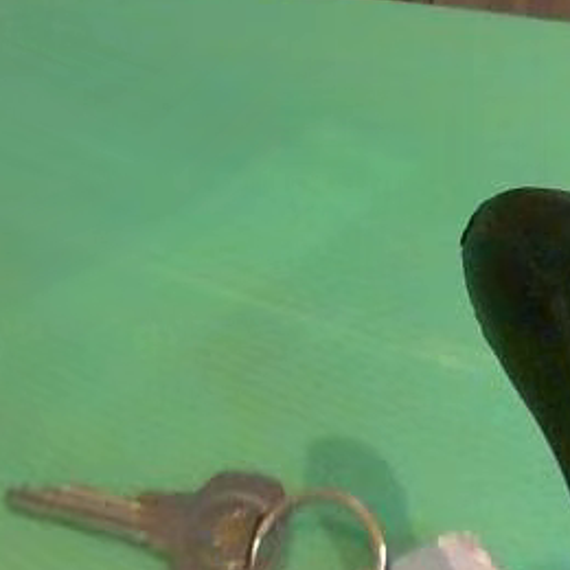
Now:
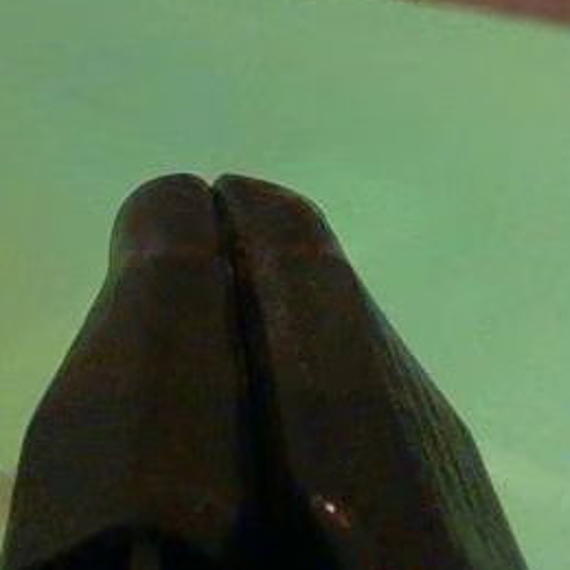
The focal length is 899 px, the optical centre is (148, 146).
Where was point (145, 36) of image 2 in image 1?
[152, 40]
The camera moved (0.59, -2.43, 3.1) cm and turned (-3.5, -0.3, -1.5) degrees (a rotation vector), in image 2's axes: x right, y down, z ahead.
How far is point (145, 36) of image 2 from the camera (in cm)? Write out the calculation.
Match in image 1: (152, 40)
Lens distortion: small
Without the rotation = (152, 40) rotated by (3.5, 0.3, 1.5) degrees = (160, -16)
Parallax in y = -16 - 36 = -52 px
Pixels from centre = -16 - 146 = -162 px
Depth = (focal length * move down - pixels from centre * move ahead) / parallax = (899 * (-2.43) - (-162) * 3.1) / (-52) = (-2184.57 - (-502.2)) / (-52) = -1682.37 / (-52) = 32.4 cm
